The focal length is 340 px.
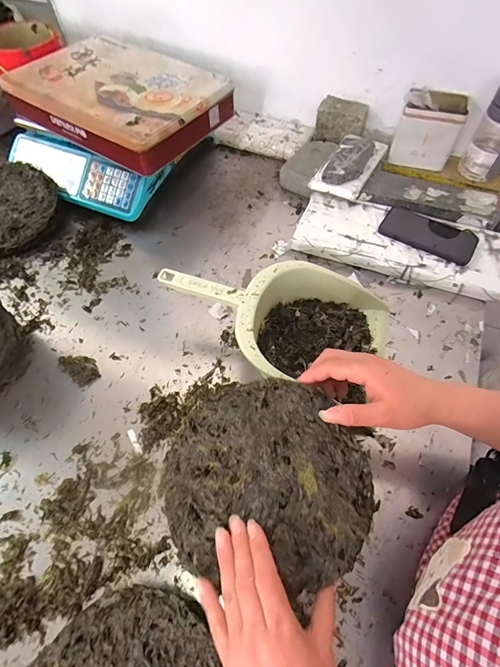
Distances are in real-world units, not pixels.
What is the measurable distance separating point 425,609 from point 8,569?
43.9 cm

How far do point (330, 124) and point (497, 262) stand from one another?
0.49 metres

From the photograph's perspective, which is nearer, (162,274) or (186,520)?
(186,520)

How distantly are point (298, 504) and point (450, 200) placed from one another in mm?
666

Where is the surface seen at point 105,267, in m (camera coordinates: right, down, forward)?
(-0.275, -0.124, 0.658)

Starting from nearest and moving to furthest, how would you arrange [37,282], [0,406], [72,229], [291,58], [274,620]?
[274,620], [0,406], [37,282], [72,229], [291,58]

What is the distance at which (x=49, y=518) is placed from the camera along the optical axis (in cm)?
41.7

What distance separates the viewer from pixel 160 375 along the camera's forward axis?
52.6cm

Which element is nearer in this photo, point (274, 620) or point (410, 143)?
point (274, 620)

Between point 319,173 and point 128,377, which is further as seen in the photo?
point 319,173

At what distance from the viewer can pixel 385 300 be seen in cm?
60.0

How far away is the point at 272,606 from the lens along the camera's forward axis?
25.0cm

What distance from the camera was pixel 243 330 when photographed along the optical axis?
1.507 feet

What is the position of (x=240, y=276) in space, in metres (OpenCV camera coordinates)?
(-0.017, -0.106, 0.644)

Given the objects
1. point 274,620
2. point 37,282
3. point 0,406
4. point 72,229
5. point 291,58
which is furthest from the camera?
point 291,58

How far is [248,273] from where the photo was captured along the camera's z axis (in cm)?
64.9

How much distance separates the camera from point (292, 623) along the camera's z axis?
247mm

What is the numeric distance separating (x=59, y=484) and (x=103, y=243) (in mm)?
448

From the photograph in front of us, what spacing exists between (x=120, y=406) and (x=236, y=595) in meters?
0.31

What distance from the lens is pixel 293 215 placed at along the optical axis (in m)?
0.75

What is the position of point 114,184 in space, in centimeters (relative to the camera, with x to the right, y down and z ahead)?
(-27.0, -29.8, 69.9)

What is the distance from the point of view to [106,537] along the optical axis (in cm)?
40.4

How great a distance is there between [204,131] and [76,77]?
284 mm
